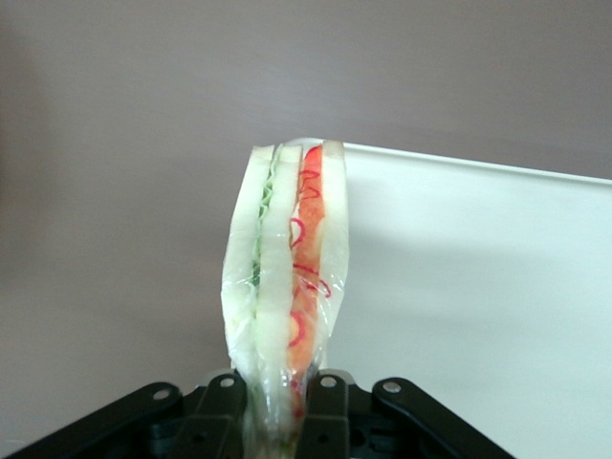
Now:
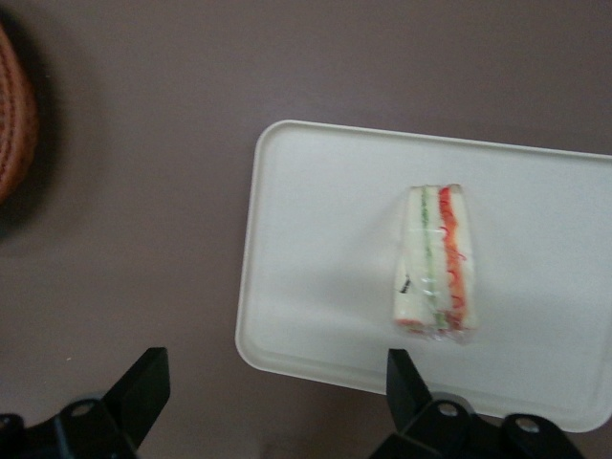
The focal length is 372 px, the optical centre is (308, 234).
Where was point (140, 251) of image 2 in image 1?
[99, 302]
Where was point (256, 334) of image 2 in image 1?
hidden
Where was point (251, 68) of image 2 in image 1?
[248, 60]
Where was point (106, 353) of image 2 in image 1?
hidden
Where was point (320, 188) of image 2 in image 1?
hidden
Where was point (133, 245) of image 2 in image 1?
[89, 295]
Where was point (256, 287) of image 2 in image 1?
hidden
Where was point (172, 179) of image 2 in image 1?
[141, 209]
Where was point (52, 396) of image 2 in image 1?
out of view
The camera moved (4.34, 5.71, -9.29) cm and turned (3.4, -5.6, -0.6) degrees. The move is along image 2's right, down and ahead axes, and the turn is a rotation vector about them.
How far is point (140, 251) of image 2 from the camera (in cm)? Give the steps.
Same point in image 1: (99, 302)
Lens distortion: small
Corrected for the turn = (99, 302) rotated by (-3.4, 5.6, 0.6) degrees = (142, 319)
Parallax in y = 319 − 251 = 68 px
Pixels from centre = 319 − 234 = 85 px
Depth = (focal length × move down − pixels from centre × move ahead) / parallax = (372 × 5.71 − 85 × (-9.29)) / 68 = (2124.12 − (-789.65)) / 68 = 2913.77 / 68 = 42.8 cm
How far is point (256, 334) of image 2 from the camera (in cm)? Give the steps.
Same point in image 1: hidden, so can't triangulate
Depth by eye ≈ 40.6 cm
